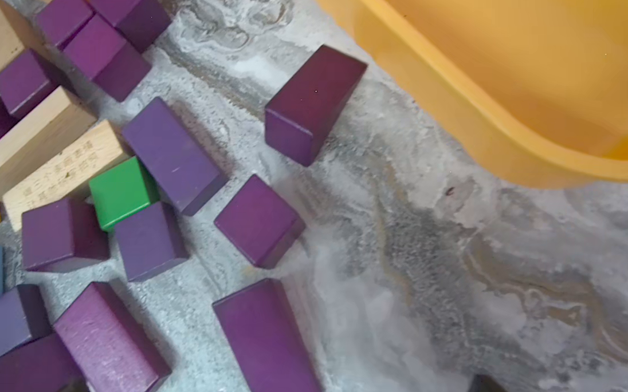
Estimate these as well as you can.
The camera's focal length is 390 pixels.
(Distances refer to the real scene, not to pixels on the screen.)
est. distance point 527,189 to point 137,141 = 7.9 inches
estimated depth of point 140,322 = 7.9 inches
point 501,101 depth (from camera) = 8.0 inches
